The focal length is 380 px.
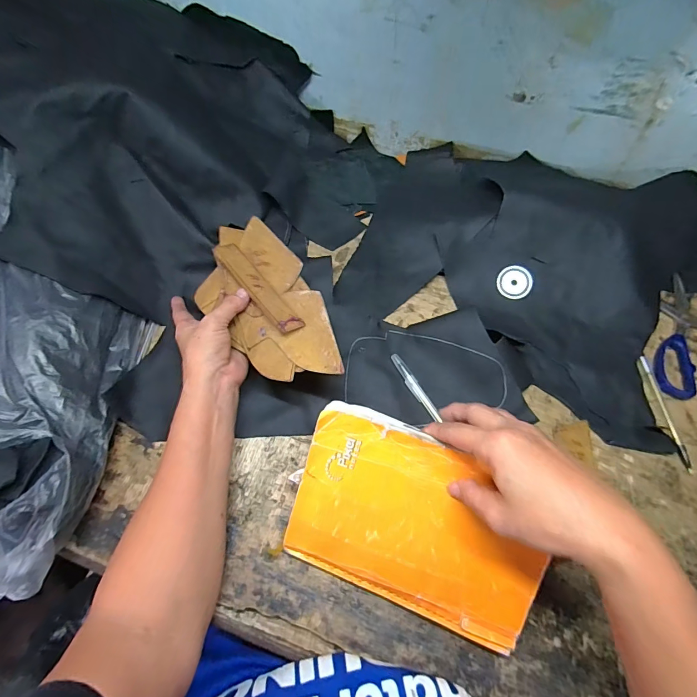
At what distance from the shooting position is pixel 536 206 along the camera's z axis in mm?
466

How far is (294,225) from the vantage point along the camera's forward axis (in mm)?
507

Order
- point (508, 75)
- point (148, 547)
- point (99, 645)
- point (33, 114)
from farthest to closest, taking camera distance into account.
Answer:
point (508, 75), point (33, 114), point (148, 547), point (99, 645)

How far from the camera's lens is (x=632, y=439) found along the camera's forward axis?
400 mm

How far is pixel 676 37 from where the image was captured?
402mm

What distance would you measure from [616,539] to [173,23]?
70.0 cm

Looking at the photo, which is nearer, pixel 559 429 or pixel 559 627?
pixel 559 627

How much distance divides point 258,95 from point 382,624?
0.65 m

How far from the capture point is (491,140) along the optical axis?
54.2 cm

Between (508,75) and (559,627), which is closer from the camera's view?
(559,627)

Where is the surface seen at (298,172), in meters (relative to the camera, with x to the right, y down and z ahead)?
(-0.072, -0.245, 0.535)

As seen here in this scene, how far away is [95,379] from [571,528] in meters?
0.41

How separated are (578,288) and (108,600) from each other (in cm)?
55.1

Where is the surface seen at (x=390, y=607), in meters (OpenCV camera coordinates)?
(0.036, 0.226, 0.326)

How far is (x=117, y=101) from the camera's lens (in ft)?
1.33

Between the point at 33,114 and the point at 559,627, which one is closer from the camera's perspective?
the point at 559,627

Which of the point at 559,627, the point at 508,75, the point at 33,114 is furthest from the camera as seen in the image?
the point at 508,75

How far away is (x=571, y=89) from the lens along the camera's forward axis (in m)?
0.47

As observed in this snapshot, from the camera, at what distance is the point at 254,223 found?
42.3 centimetres

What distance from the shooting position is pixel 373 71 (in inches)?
20.45

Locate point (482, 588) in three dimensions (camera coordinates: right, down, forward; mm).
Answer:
(105, 190, 300)

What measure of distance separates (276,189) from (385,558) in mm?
447

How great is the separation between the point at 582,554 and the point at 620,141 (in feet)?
1.68
